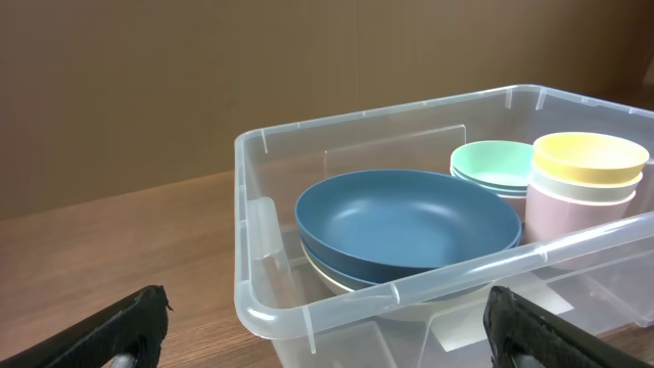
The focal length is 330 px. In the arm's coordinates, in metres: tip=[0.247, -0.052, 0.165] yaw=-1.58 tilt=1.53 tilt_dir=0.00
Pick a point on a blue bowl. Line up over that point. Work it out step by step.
Blue bowl: at (393, 224)
Going straight down, the gripper lands: below the image
Gap right in the image ≈ 0.059 m
Gap up in the image ≈ 0.239 m
Image right, in the arm's axes = (cos(yaw), sin(yaw)) = (cos(-1.58), sin(-1.58)) = (-0.009, -1.000)
Image up, in the arm's axes = (-sin(yaw), cos(yaw)) = (1.000, -0.009)
Move = gap right × image right + gap up × image up = 0.059 × (-0.009, -1.000) + 0.239 × (1.000, -0.009) = (0.238, -0.061) m
Goal = tip + move = (0.247, -0.052) + (0.238, -0.061) = (0.485, -0.113) m
Distance to move = √(0.238² + (-0.061)²) = 0.246 m
Already lined up (within 0.02 m)? 0.246 ≥ 0.02, so no
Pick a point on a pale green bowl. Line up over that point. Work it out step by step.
Pale green bowl: at (492, 163)
Going straight down, the gripper lands: below the image
Gap right in the image ≈ 0.207 m
Gap up in the image ≈ 0.338 m
Image right, in the arm's axes = (cos(yaw), sin(yaw)) = (cos(-1.58), sin(-1.58)) = (-0.009, -1.000)
Image up, in the arm's axes = (-sin(yaw), cos(yaw)) = (1.000, -0.009)
Move = gap right × image right + gap up × image up = 0.207 × (-0.009, -1.000) + 0.338 × (1.000, -0.009) = (0.336, -0.210) m
Goal = tip + move = (0.247, -0.052) + (0.336, -0.210) = (0.583, -0.262) m
Distance to move = √(0.336² + (-0.210)²) = 0.396 m
Already lined up (within 0.02 m)? 0.396 ≥ 0.02, so no
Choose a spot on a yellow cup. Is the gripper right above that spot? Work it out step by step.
Yellow cup: at (582, 157)
Going straight down, the gripper lands: below the image
Gap right in the image ≈ 0.207 m
Gap up in the image ≈ 0.185 m
Image right, in the arm's axes = (cos(yaw), sin(yaw)) = (cos(-1.58), sin(-1.58)) = (-0.009, -1.000)
Image up, in the arm's axes = (-sin(yaw), cos(yaw)) = (1.000, -0.009)
Move = gap right × image right + gap up × image up = 0.207 × (-0.009, -1.000) + 0.185 × (1.000, -0.009) = (0.183, -0.209) m
Goal = tip + move = (0.247, -0.052) + (0.183, -0.209) = (0.430, -0.261) m
Distance to move = √(0.183² + (-0.209)²) = 0.278 m
Lined up (within 0.02 m)? 0.278 ≥ 0.02, so no
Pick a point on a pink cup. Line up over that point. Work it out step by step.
Pink cup: at (559, 215)
Going straight down, the gripper lands: below the image
Gap right in the image ≈ 0.186 m
Gap up in the image ≈ 0.166 m
Image right, in the arm's axes = (cos(yaw), sin(yaw)) = (cos(-1.58), sin(-1.58)) = (-0.009, -1.000)
Image up, in the arm's axes = (-sin(yaw), cos(yaw)) = (1.000, -0.009)
Move = gap right × image right + gap up × image up = 0.186 × (-0.009, -1.000) + 0.166 × (1.000, -0.009) = (0.164, -0.187) m
Goal = tip + move = (0.247, -0.052) + (0.164, -0.187) = (0.411, -0.239) m
Distance to move = √(0.164² + (-0.187)²) = 0.249 m
Already lined up (within 0.02 m)? 0.249 ≥ 0.02, so no
